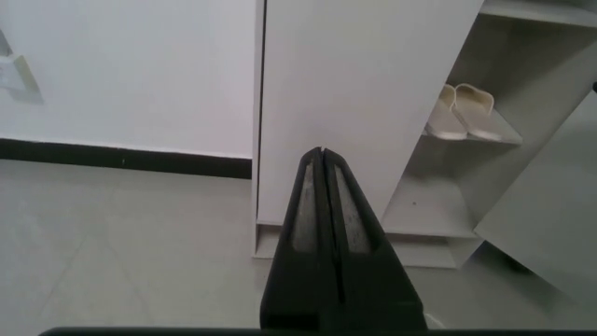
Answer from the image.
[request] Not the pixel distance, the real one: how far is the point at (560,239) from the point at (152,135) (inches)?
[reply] Around 34.4 in
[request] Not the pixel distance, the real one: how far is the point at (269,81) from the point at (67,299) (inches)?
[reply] Around 22.4 in
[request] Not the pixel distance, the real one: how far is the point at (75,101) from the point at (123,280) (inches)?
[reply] Around 16.7 in
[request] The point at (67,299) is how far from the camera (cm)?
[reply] Around 57.8 cm
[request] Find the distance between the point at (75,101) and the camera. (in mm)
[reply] Around 703 mm
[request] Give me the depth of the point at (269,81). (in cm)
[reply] Around 38.3 cm
